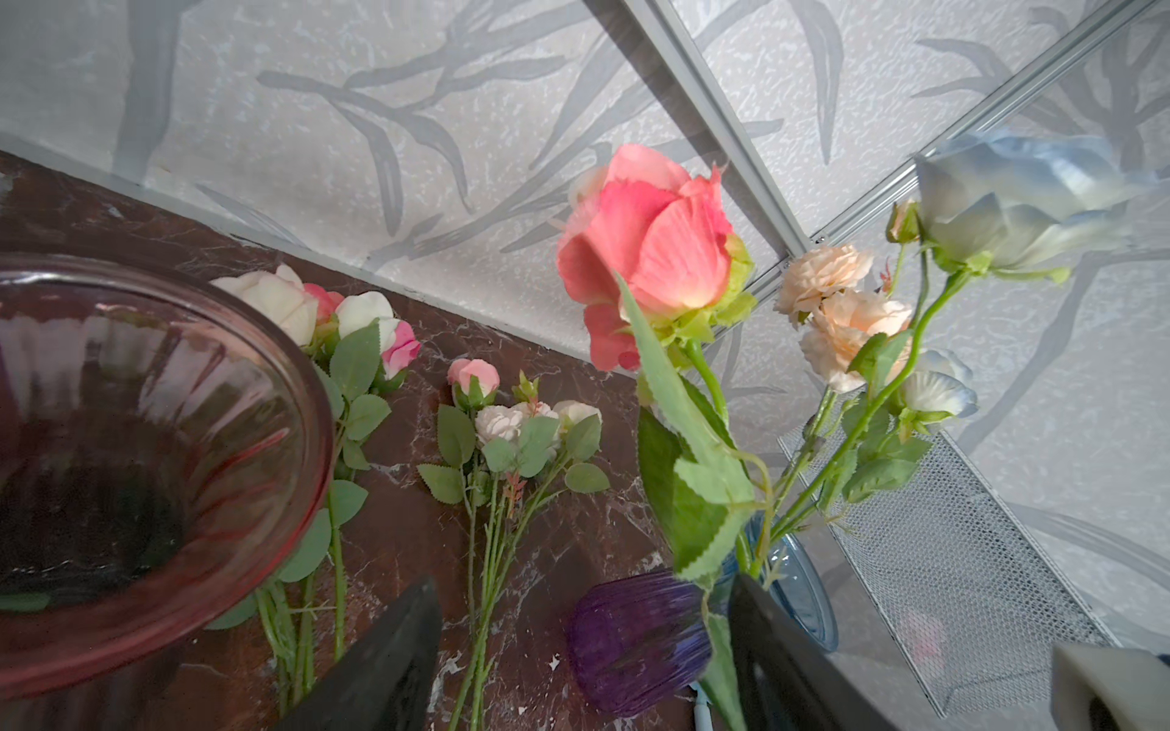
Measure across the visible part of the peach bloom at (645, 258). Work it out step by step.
Real size ~ 6.0 cm
Opposite edges: (557, 256), (731, 260)
Apparent size = sqrt((731 - 557)**2 + (260 - 256)**2) = 174 px
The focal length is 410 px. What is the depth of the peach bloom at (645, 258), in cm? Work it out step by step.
Distance from the camera = focal length * real size / apparent size = 410 * 6.0 / 174 = 14.1 cm
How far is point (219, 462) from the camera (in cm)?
13.6
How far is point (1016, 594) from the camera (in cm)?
50.0
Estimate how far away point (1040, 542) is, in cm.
51.9
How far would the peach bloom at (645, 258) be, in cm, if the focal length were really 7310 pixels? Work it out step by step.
Distance from the camera = focal length * real size / apparent size = 7310 * 6.0 / 174 = 252.1 cm
